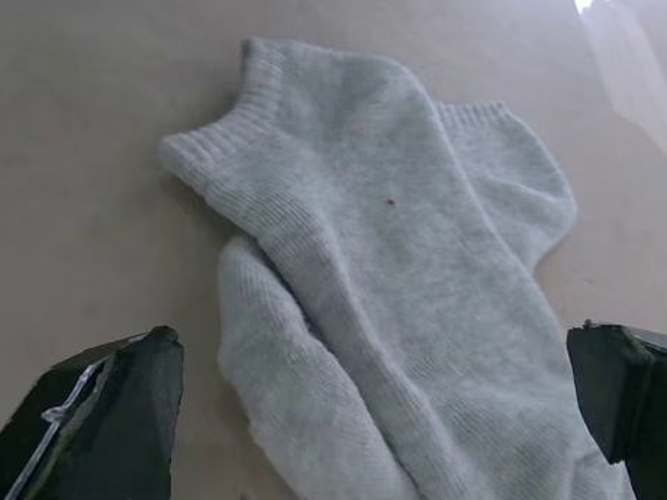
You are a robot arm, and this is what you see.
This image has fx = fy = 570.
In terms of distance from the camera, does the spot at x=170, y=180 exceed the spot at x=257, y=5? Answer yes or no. No.
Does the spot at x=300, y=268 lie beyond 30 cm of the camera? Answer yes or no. No.
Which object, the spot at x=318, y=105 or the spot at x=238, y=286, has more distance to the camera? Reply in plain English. The spot at x=318, y=105 is farther.
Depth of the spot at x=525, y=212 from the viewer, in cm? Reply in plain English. About 19.6 cm from the camera.
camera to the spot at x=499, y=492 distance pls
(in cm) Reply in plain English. Depth: 12.5 cm.
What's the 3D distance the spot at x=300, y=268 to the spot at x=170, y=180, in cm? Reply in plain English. I get 4.3 cm.
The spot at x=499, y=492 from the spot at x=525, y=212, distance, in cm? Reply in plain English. I get 10.2 cm.
